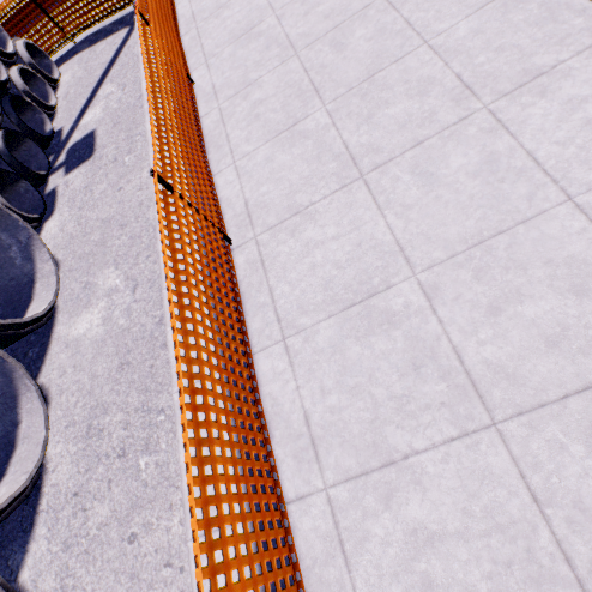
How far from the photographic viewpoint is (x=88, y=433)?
422 cm

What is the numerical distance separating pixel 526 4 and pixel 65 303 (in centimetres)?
639

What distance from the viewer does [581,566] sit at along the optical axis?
1968 mm

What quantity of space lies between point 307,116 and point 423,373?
327cm

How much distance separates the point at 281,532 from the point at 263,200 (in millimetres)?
3144

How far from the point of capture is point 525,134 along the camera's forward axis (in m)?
3.15

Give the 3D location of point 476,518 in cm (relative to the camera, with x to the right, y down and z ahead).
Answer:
(111, 136, 226)

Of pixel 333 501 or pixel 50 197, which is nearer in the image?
pixel 333 501

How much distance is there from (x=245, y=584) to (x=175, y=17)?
8.59m

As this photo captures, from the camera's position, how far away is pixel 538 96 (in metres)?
3.24

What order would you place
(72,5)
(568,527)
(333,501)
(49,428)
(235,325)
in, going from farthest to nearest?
(72,5), (49,428), (235,325), (333,501), (568,527)

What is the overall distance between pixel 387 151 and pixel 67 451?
459cm

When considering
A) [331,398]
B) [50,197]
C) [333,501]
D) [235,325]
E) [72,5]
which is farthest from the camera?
[72,5]

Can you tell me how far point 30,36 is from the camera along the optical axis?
9357 millimetres

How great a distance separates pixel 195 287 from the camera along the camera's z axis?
3.01 meters

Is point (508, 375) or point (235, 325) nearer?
point (508, 375)

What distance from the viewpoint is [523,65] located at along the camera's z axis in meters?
3.44

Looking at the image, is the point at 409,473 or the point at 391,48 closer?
the point at 409,473

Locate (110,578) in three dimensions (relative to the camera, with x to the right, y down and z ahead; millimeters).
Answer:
(-1602, 2464, 3390)

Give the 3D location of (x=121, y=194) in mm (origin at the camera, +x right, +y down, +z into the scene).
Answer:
(-2579, -1502, 5894)

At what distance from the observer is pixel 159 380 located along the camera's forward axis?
13.3ft

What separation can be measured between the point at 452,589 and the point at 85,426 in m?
3.84

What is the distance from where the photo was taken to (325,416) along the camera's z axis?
2951mm
